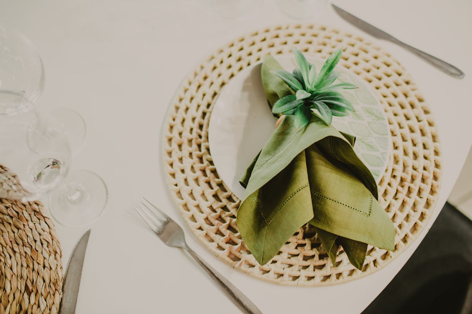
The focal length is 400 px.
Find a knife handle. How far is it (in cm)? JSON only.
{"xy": [434, 60], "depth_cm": 59.3}
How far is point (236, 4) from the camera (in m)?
0.62
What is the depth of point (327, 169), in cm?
46.9
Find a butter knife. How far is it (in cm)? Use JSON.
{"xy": [396, 41], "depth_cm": 60.3}
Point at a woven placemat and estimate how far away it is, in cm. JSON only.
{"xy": [304, 245], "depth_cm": 49.7}
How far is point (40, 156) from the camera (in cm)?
51.4
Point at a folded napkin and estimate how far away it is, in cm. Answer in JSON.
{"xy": [310, 189], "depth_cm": 47.2}
